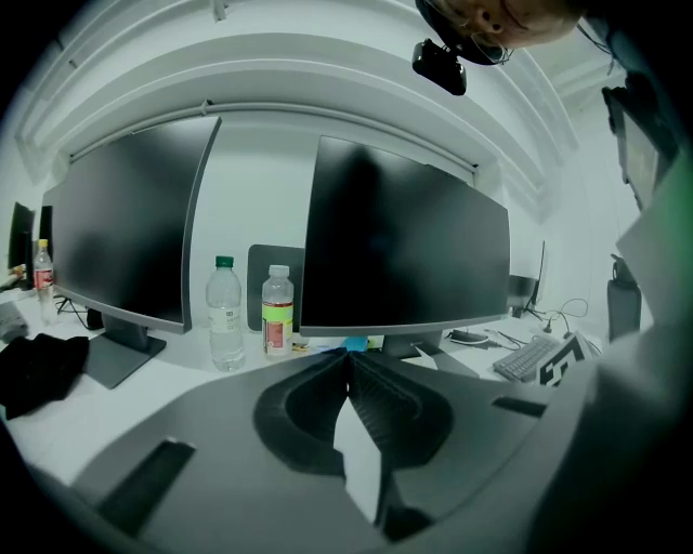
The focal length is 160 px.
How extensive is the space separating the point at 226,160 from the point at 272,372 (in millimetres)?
899

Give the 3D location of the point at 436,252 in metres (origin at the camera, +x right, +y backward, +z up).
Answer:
(0.161, -0.271, 0.040)

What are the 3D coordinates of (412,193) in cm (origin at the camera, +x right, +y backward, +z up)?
(11.1, -25.3, 14.1)

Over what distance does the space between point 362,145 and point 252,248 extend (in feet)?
1.101

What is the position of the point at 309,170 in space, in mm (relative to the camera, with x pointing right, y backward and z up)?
(-172, -651, 469)

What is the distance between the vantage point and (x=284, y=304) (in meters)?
0.299

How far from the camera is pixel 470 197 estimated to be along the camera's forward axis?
0.293m

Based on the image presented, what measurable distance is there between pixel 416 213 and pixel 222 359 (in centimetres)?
43.9

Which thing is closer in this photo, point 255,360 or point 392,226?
point 392,226

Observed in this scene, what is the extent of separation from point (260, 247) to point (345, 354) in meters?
0.373

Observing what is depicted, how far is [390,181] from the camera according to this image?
243 millimetres

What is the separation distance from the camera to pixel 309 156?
0.643 m

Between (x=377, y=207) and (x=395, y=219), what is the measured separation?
0.036m

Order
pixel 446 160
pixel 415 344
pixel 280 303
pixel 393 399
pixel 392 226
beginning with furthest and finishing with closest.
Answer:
pixel 446 160
pixel 415 344
pixel 280 303
pixel 392 226
pixel 393 399

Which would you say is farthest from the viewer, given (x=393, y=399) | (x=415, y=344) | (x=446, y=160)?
(x=446, y=160)

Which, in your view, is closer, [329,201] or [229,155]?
[329,201]

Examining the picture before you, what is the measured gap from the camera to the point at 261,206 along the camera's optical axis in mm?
616

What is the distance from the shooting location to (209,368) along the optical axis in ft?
0.777

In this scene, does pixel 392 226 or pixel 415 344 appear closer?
pixel 392 226

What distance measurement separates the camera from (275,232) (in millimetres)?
641

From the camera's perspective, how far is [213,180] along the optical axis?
0.546 metres

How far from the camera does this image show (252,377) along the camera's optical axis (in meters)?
0.065

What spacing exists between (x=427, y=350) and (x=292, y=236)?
0.630m
